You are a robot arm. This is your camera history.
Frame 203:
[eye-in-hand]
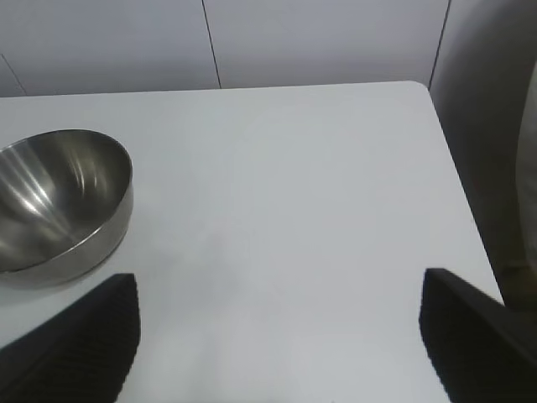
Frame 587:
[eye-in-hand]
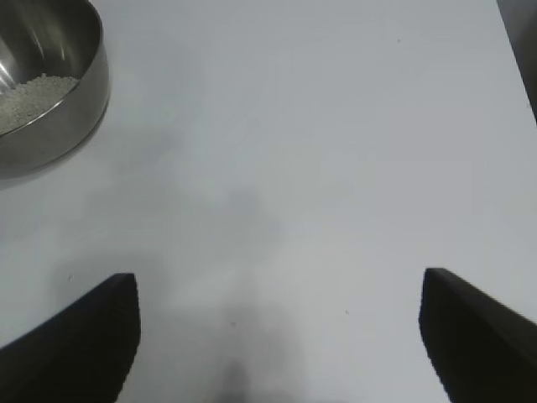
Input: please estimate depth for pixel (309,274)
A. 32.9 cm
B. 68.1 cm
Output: A. 32.9 cm
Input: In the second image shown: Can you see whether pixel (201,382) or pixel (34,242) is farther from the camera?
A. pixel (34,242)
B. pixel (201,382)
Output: A. pixel (34,242)
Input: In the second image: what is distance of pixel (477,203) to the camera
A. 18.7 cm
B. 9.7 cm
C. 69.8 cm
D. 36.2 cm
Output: D. 36.2 cm
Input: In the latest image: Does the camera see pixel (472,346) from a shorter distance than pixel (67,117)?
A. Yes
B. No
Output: A. Yes
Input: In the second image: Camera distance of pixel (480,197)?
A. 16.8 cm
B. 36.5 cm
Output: B. 36.5 cm
